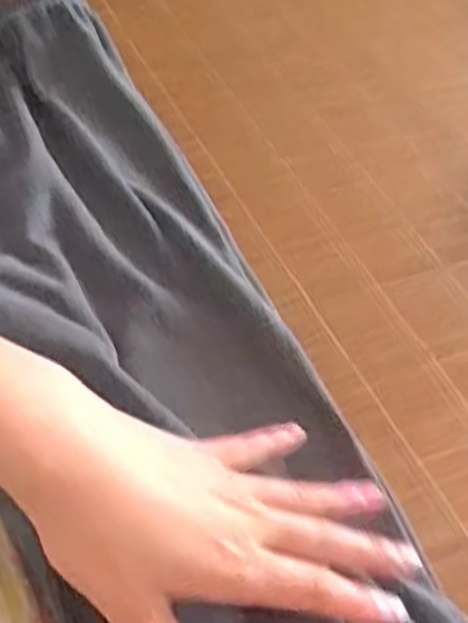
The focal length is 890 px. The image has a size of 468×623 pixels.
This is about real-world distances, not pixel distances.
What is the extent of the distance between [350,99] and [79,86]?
0.706ft

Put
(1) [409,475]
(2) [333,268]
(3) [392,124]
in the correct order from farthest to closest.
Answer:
1. (3) [392,124]
2. (2) [333,268]
3. (1) [409,475]

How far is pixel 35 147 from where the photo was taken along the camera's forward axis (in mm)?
549

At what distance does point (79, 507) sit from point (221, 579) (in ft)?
0.204

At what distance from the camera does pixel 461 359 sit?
52.5cm

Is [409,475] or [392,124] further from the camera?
[392,124]

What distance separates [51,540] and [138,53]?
0.434 meters

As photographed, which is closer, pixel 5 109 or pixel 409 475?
pixel 409 475

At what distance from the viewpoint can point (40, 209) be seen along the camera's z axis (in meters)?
0.532

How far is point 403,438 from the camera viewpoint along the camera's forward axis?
19.16 inches

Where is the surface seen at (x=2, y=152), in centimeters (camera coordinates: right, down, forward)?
(-14.4, -10.0, 55.3)

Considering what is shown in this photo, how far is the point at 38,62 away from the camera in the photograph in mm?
618

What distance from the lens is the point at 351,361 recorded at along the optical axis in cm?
51.4

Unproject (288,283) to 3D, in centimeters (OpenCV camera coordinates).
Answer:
(3.3, -1.8, 54.3)

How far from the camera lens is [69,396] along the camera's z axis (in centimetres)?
35.3

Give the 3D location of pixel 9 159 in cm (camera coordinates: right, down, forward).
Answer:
(-13.9, -9.5, 54.9)

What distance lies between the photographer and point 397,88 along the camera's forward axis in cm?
71.3

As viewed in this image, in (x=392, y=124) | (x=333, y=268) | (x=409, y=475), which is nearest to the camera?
(x=409, y=475)

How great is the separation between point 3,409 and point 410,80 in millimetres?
504

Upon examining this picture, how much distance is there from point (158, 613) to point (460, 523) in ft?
0.596

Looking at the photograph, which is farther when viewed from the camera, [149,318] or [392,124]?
[392,124]

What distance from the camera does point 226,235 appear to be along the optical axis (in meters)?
0.554

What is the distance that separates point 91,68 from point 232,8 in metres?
0.194
